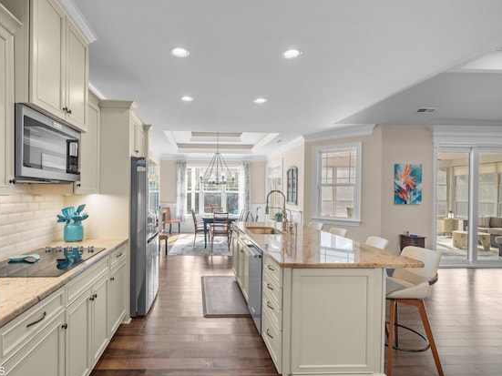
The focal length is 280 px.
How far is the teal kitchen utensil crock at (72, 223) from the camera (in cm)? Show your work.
Edge pixels: (72, 206), (72, 242)
Actual size: about 33.9 cm
Size in the image = 242 - 206 = 36 px
Depth = focal length * actual size / size in the image = 280 * 33.9 / 36 = 263.7 cm
